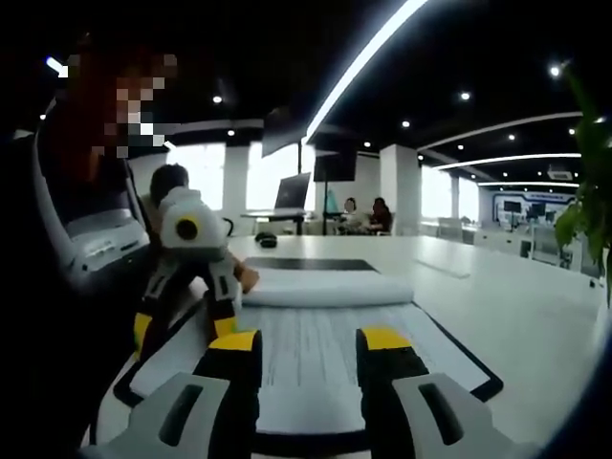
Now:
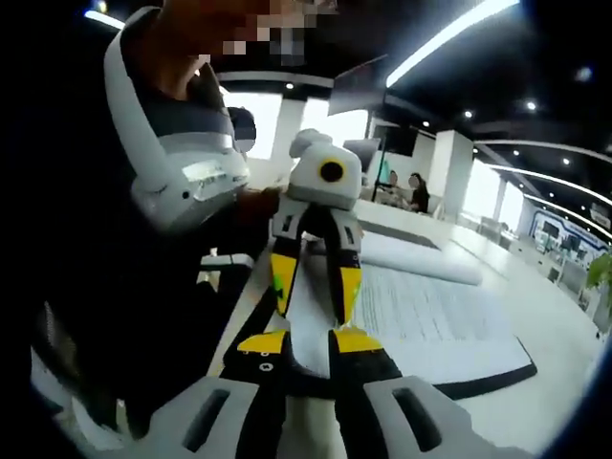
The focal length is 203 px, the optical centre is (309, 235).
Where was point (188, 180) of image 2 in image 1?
[85, 256]
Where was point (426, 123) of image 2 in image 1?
[367, 144]
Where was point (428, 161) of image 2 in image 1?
[375, 180]
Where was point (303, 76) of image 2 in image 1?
[241, 120]
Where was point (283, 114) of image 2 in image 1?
[229, 162]
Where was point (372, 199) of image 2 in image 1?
[323, 231]
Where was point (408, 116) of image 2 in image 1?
[349, 141]
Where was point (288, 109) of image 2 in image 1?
[233, 156]
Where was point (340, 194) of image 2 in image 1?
[204, 247]
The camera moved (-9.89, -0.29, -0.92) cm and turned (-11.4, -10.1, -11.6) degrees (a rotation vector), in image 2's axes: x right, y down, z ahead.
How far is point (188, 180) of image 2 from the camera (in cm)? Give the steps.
In image 1: (85, 256)
Lens distortion: too large to triangulate
Depth ≈ 15.2 cm
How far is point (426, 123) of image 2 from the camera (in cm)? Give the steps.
In image 1: (367, 144)
Lens distortion: too large to triangulate
Depth ≈ 385.0 cm
